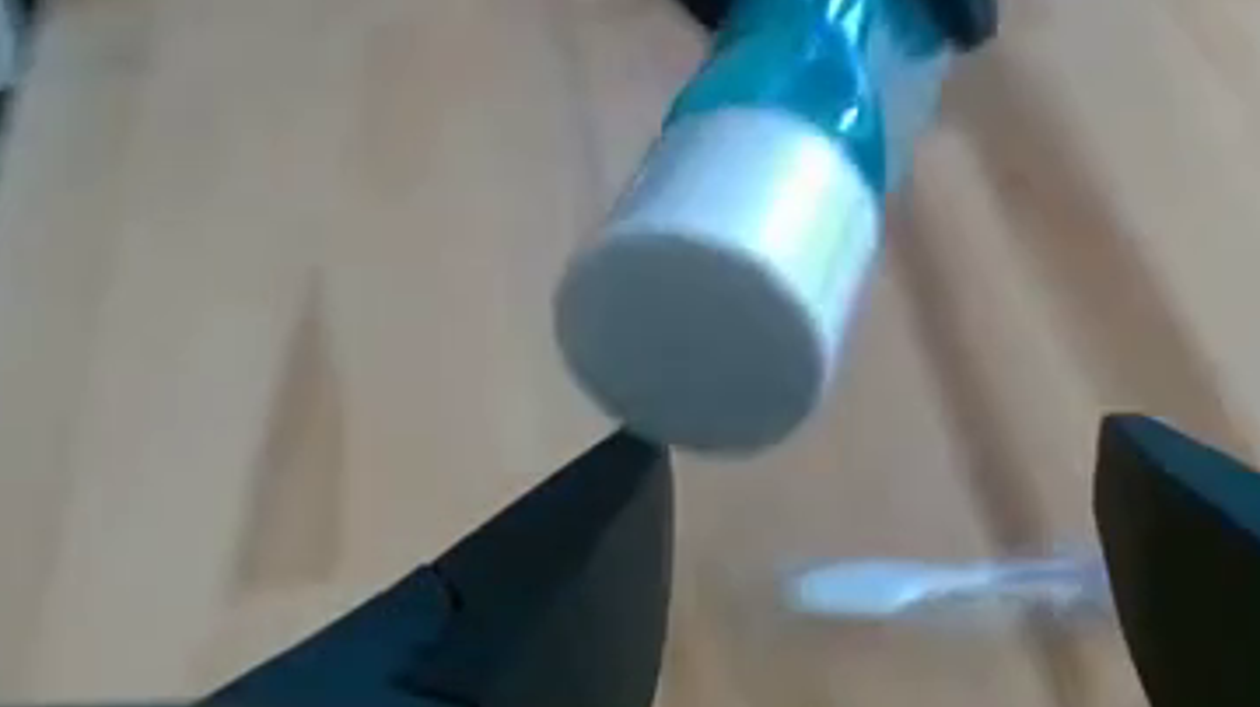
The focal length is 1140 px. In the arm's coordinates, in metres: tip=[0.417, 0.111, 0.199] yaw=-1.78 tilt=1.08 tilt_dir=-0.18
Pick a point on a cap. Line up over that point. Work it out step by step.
Cap: at (722, 299)
Going straight down, the gripper lands at: (905, 451)
Offset right in the picture ≈ -0.014 m
Offset up in the picture ≈ -0.005 m (measured parallel to the ground, though from here the point appears above the landing spot)
Picture right, in the arm's axes = (cos(yaw), sin(yaw)) = (cos(-1.78), sin(-1.78)) = (-0.208, -0.978)
Picture up, in the arm's axes = (-sin(yaw), cos(yaw)) = (0.978, -0.208)
Move = offset right × picture right + offset up × picture up = -0.014 × (-0.208, -0.978) + (-0.005) × (0.978, -0.208) = (-0.002, 0.015) m
New position = tip + move = (0.417, 0.111) + (-0.002, 0.015) = (0.415, 0.126) m
Length of the move = √((-0.002)² + 0.015²) = 0.015 m
Lined up to begin with (within 0.02 m)? 0.015 < 0.02, so yes
